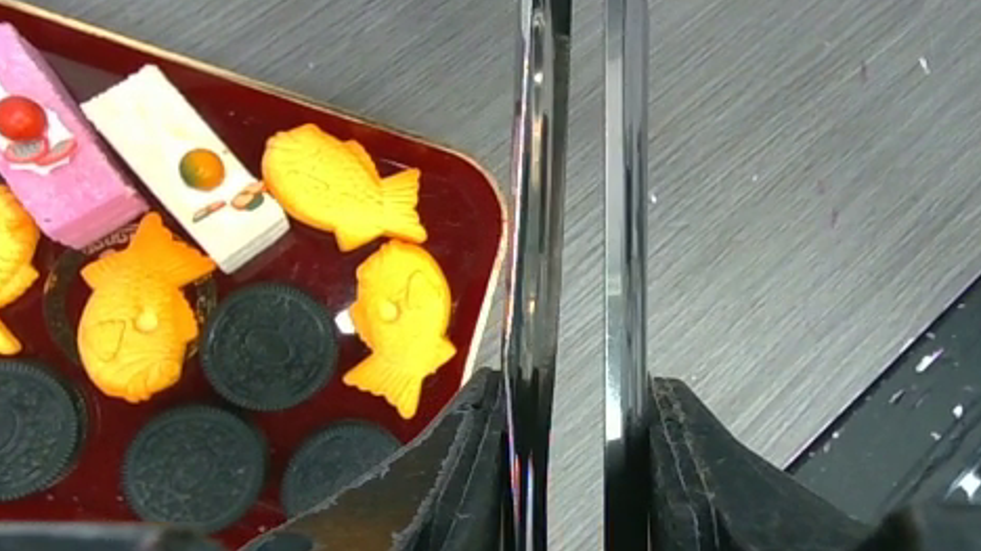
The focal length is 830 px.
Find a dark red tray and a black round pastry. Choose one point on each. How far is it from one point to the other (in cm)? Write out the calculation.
Dark red tray: at (460, 197), depth ≈ 31.7 cm
Black round pastry: at (3, 417), depth ≈ 26.2 cm
Offset in the image plane ≈ 15.8 cm
Depth offset = 31.7 − 26.2 = 5.5 cm
Distance = √(offset in the image plane² + depth offset²) = √(15.8² + 5.5²) = 16.7 cm
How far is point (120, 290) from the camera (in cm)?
27.2
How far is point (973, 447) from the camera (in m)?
0.386
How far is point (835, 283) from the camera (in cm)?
37.4
